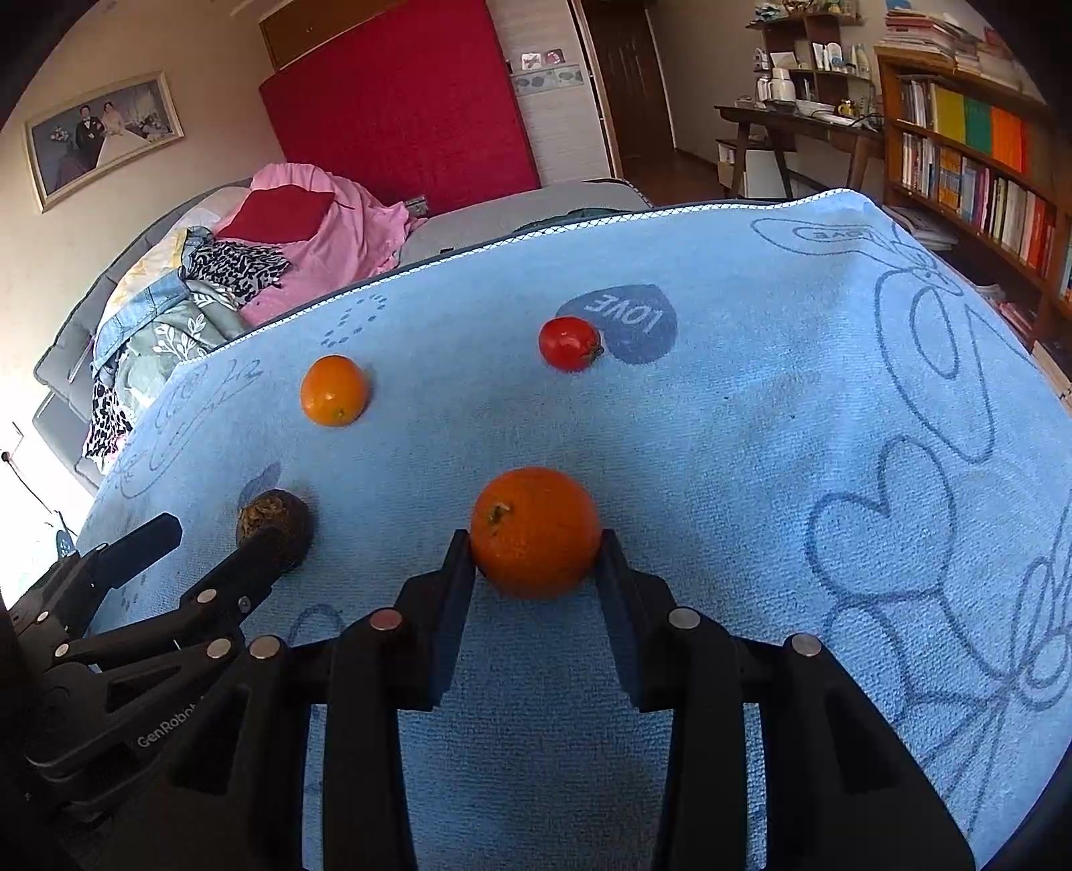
Assess: is the tangerine too wide for a finger spread of 2 cm? True or false? True.
From this view, does the tomato at [568, 342] appear wider than 1 cm? True or false? True.
The tomato at [568, 342]: which way does the citrus have to move to get there, right or left? Right.
To land on the tangerine, should the citrus move up or down on screen? Down.
Looking at the citrus, would the tangerine have to come closer to the camera or go farther from it to end up there? Farther.
The tangerine is the target. Does the tomato at [568, 342] need to go farther from the camera or closer to it to reach it? Answer with one word. Closer.
Moving the citrus toward the tangerine: is that a move to the left or to the right in this view? Right.
